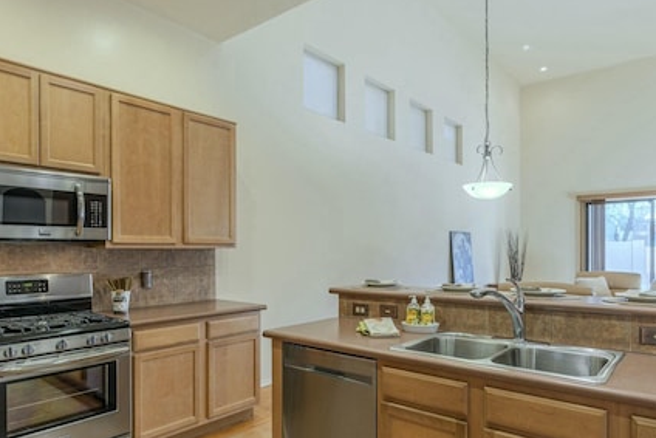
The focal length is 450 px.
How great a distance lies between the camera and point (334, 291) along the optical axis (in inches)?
118

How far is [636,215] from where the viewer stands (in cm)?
808

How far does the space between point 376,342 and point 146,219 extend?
1.84m

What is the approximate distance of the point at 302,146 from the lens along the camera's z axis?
4593 millimetres

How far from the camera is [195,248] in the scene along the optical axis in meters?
3.47

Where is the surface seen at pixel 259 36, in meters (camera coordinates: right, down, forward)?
(-0.62, -1.64, 4.24)

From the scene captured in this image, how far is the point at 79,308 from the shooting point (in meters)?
2.95

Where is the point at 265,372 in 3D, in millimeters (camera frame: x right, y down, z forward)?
(-569, 1408, 4075)

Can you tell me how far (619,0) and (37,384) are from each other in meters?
7.57

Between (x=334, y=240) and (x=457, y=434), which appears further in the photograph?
(x=334, y=240)

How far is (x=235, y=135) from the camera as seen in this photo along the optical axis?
12.5 ft

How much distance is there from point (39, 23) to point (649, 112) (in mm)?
8873

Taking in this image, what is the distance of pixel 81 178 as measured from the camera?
9.12ft

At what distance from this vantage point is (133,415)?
266cm

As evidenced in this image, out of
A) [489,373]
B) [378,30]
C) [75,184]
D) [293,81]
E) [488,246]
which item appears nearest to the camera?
[489,373]

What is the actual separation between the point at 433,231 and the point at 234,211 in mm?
3783

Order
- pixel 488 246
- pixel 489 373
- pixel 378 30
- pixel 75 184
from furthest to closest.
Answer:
pixel 488 246
pixel 378 30
pixel 75 184
pixel 489 373

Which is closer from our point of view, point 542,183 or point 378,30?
point 378,30

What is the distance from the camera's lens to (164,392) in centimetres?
281

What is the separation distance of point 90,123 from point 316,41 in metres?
2.66

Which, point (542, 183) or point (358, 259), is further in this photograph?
point (542, 183)

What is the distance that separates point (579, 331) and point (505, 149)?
7234mm

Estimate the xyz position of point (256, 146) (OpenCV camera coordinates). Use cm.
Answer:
(-64, -65, 415)
